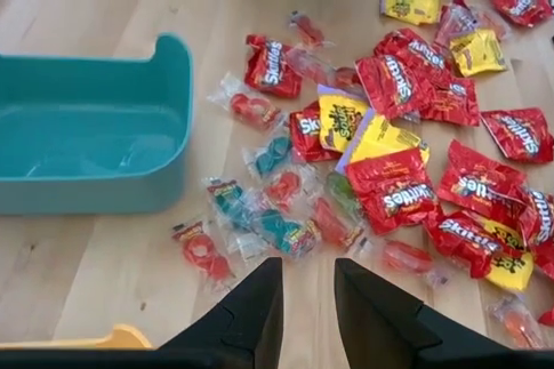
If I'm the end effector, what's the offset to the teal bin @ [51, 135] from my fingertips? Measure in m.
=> 0.22 m to the left, 0.00 m up, 0.24 m forward
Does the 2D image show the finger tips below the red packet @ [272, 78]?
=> yes
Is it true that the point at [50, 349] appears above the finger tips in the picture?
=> no
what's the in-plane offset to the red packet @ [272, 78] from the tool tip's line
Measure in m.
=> 0.02 m to the left, 0.05 m up
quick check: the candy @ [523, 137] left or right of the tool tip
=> right
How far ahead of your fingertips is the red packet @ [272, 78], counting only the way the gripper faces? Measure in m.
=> 0.32 m
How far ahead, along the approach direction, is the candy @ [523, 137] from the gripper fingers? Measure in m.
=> 0.30 m
